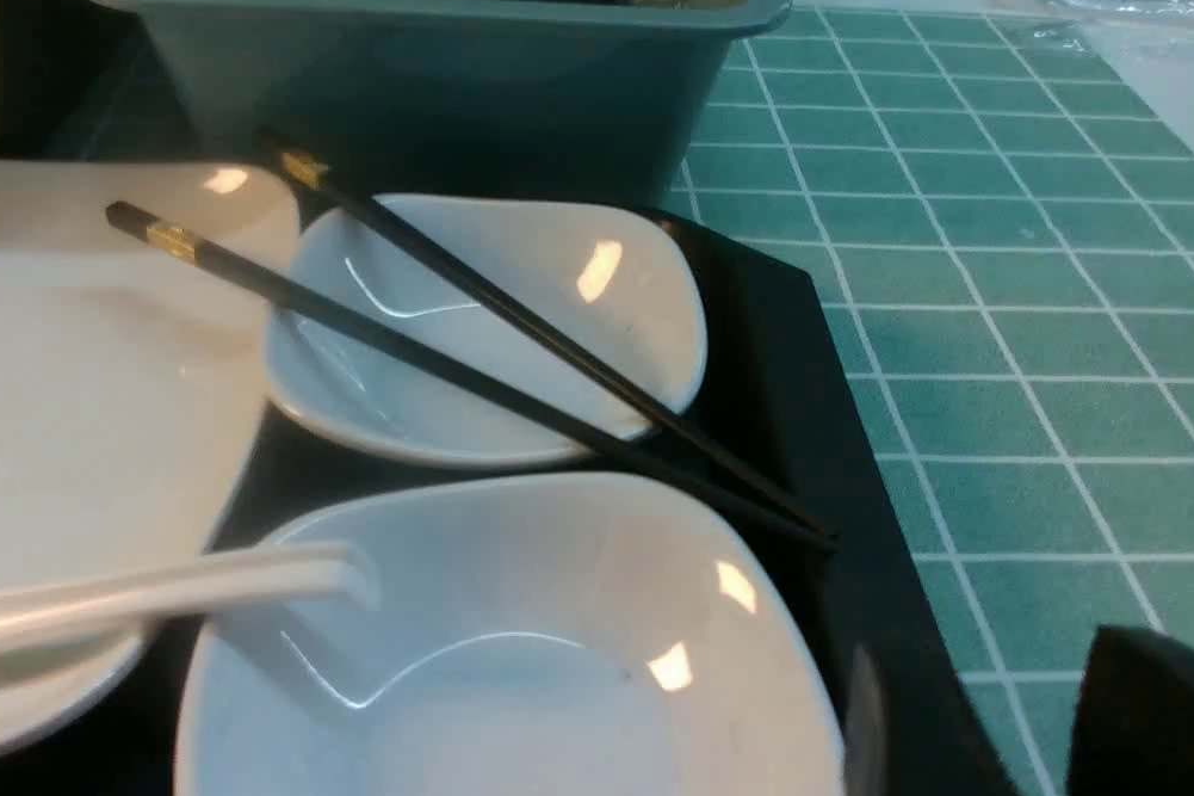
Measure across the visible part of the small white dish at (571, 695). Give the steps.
Real size ~ 12.8 cm
Opposite edges: (193, 656), (809, 656)
Size in the image = 809 - 193 = 616 px
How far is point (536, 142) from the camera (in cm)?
38.3
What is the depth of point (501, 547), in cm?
25.7
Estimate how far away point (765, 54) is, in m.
0.554
